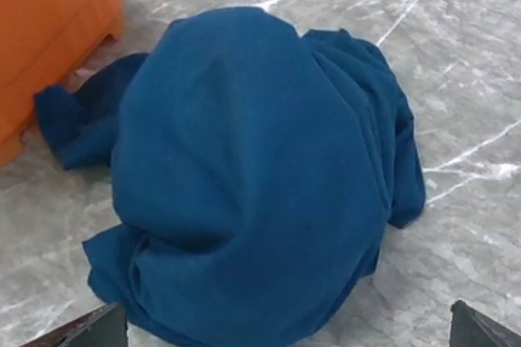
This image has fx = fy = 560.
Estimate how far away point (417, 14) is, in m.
0.49
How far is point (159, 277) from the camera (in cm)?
31.2
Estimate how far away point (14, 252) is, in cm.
41.0
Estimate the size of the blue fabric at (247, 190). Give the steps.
Physical span ≈ 22.8 cm
Edges: (193, 18), (295, 340)
Span in the image = √((295 − 193)² + (340 − 18)²) = 338 px
